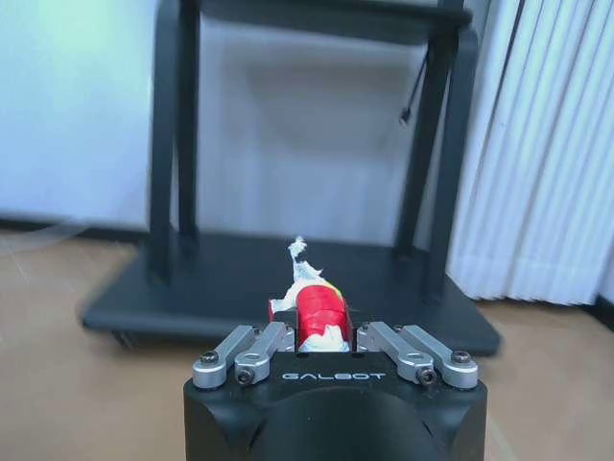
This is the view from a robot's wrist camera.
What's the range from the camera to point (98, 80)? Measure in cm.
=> Around 90.3 centimetres.
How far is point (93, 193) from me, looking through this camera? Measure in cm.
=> That's 98.9 centimetres.
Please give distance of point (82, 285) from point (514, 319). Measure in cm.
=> ~96.1 centimetres
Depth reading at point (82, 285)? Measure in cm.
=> It's roughly 74.7 centimetres from the lens.
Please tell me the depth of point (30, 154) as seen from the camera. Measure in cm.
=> It's 96.0 centimetres away.
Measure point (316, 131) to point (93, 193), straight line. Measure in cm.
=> Roughly 60.8 centimetres in a straight line.
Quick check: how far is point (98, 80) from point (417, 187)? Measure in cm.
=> ~80.5 centimetres
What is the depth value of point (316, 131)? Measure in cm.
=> Depth: 93.2 centimetres.
